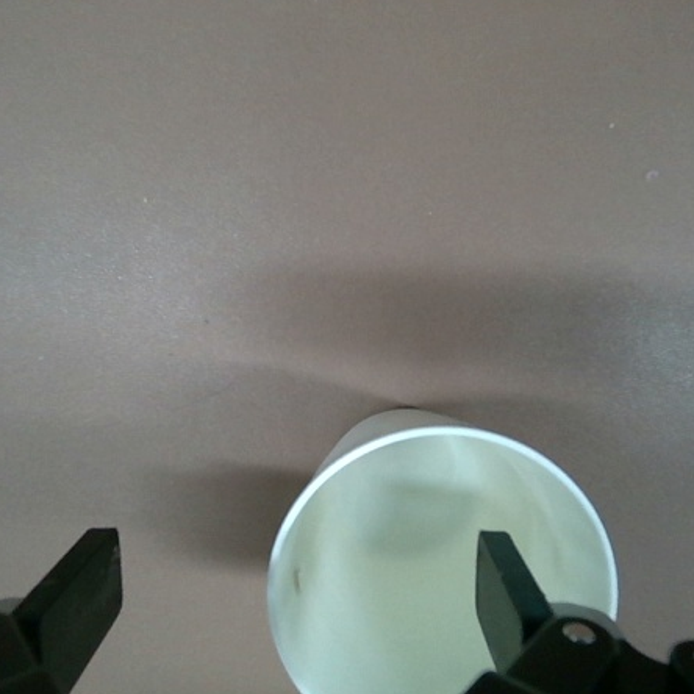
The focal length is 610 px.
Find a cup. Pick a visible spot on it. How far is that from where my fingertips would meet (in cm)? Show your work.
Where the fingertips would meet: at (298, 564), depth: about 16.4 cm
Cup: at (374, 550), depth: about 21.2 cm
Ahead = object depth - fingertip depth = 21.2 - 16.4 = 4.8 cm
Right of the fingertips: about 2.4 cm
Down from the fingertips: about 1.4 cm
Distance = sqrt(ahead^2 + right^2 + down^2) = sqrt(4.8^2 + 2.4^2 + 1.4^2) = 5.5 cm
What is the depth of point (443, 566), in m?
0.208
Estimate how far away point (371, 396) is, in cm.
21.4
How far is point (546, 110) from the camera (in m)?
0.209
